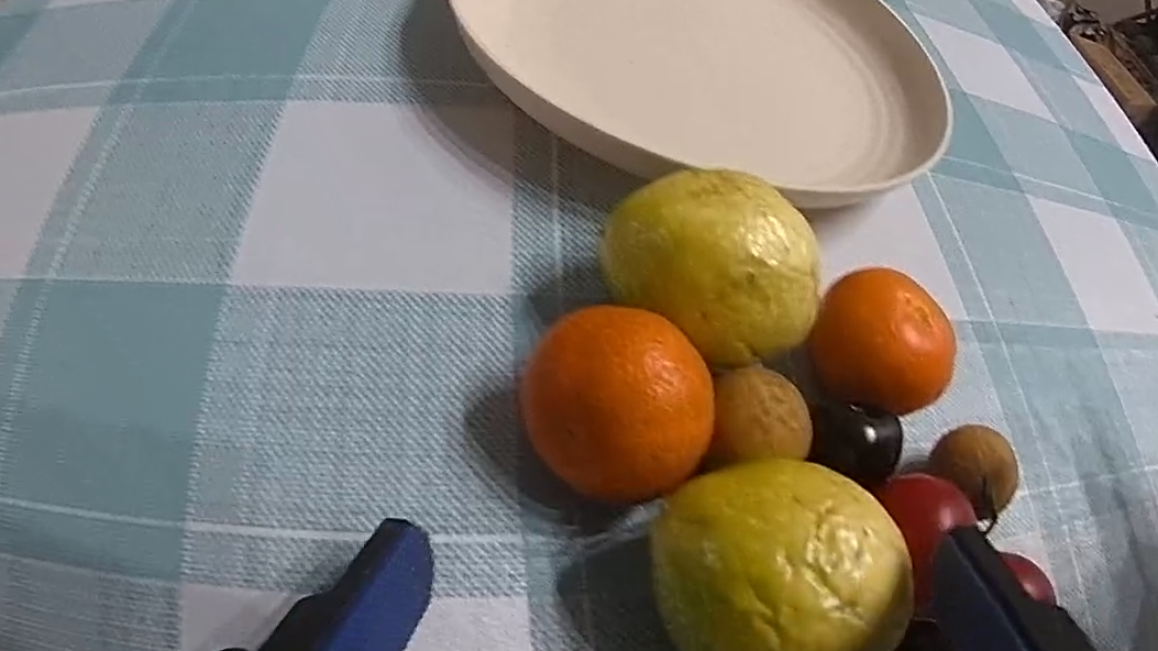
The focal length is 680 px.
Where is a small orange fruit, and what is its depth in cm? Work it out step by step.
Position in the image: (616, 393)
Opposite edges: (560, 477), (678, 330)
Size in the image = √((678 − 560)² + (477 − 330)²) = 189 px
Actual size ≈ 3.8 cm
Depth = focal length × actual size / size in the image = 680 × 3.8 / 189 = 13.7 cm
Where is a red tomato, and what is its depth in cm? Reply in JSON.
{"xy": [927, 507], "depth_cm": 14.3}
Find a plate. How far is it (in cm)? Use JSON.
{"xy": [664, 35], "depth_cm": 24.9}
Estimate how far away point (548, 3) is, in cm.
23.8
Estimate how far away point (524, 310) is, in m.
0.171
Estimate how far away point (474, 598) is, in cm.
13.0
